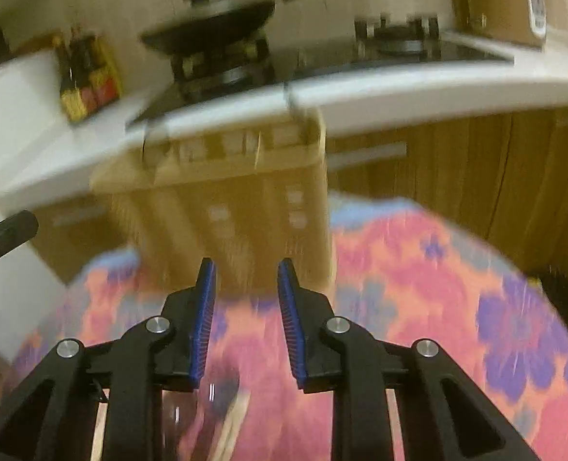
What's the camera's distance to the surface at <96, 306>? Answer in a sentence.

I'd say 0.29 m.

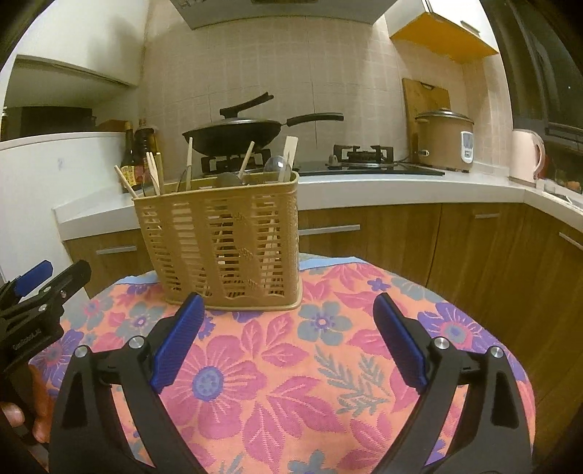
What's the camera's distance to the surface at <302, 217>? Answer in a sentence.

I'd say 0.42 m.

